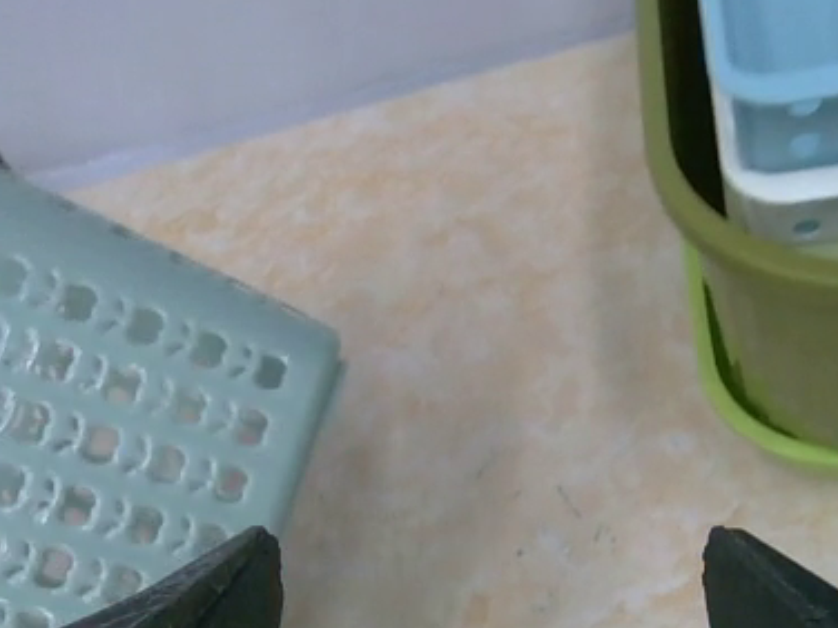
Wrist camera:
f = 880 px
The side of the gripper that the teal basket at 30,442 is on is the left.
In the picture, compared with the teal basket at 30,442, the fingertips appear lower.
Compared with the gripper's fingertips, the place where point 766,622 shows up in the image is lower.
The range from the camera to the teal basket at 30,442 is 30.4 centimeters.
